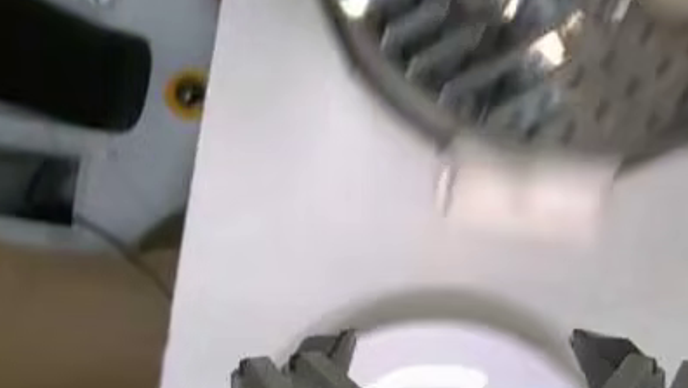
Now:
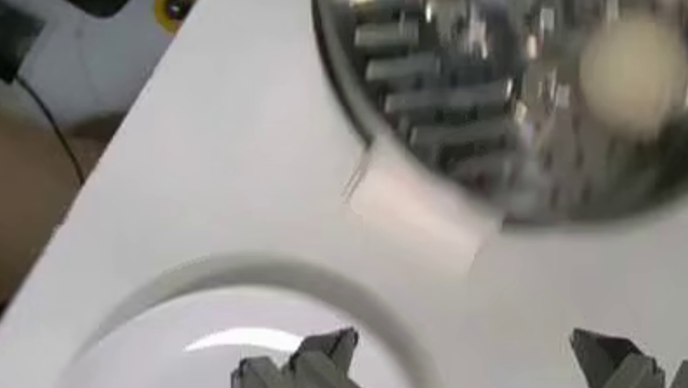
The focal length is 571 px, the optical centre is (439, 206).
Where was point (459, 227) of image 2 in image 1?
[579, 186]
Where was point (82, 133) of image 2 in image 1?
[149, 246]
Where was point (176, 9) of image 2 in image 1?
[188, 96]
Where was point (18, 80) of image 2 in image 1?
[76, 221]
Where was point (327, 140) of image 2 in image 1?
[387, 157]
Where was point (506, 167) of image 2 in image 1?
[592, 108]
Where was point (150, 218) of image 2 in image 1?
[249, 301]
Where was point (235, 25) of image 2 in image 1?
[255, 81]
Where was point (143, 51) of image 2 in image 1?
[175, 148]
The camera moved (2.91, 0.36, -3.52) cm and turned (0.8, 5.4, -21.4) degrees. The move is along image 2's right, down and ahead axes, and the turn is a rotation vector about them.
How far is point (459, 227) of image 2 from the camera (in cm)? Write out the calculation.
In image 1: (579, 186)
Lens distortion: small
Without the rotation = (579, 186) rotated by (-0.8, -5.4, 21.4) degrees = (521, 236)
Parallax in x = 521 - 459 = 62 px
Pixels from centre = 521 - 439 = 82 px
Depth = (focal length × move right - pixels from centre × move ahead) / parallax = (571 × 2.91 - 82 × (-3.52)) / 62 = (1661.61 - (-288.64)) / 62 = 1950.25 / 62 = 31.5 cm
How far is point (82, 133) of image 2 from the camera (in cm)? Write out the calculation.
In image 1: (149, 246)
Lens distortion: small
Without the rotation = (149, 246) rotated by (-0.8, -5.4, 21.4) degrees = (83, 131)
Parallax in y = 131 - 133 = -2 px, too small to triangulate
Depth ≈ 111.6 cm
